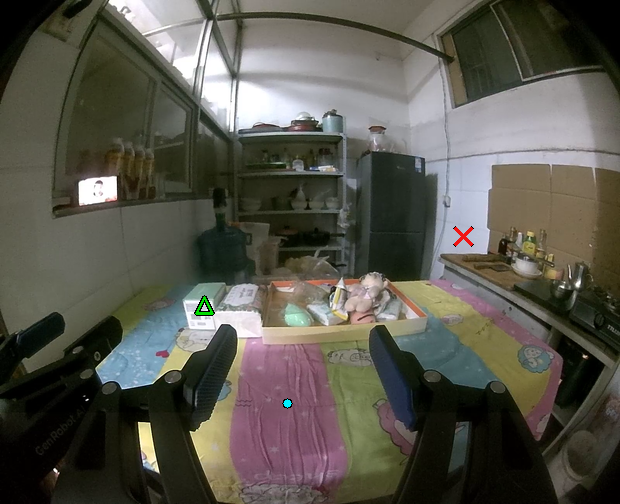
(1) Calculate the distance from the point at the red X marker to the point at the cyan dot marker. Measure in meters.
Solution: 2.045
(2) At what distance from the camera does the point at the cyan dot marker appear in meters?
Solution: 0.259
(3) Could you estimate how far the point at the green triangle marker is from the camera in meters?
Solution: 0.409
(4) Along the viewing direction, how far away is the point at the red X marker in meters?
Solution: 1.713
